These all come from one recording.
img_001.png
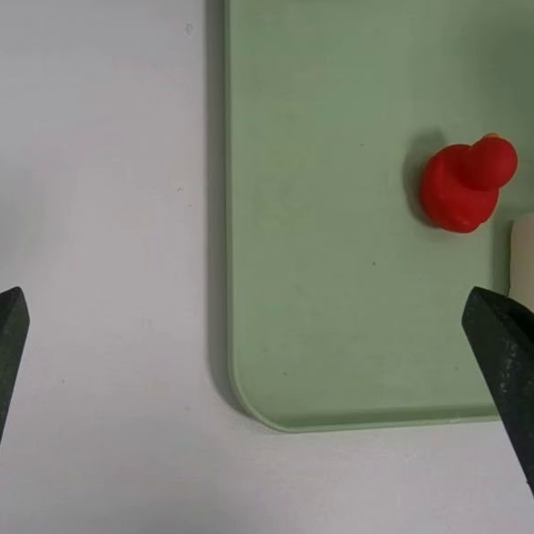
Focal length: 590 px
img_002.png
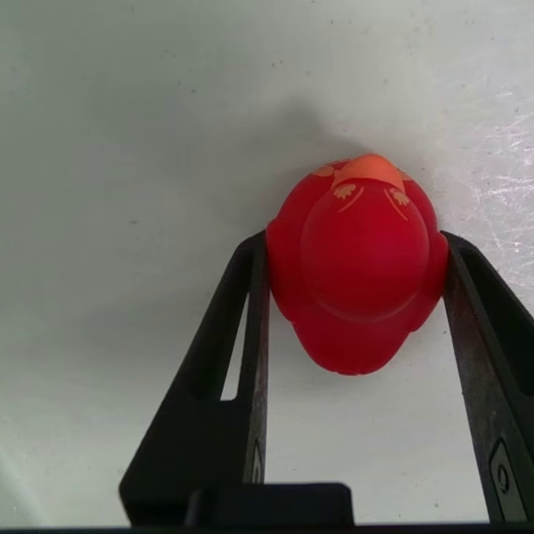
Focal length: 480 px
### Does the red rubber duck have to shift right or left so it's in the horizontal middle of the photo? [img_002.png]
left

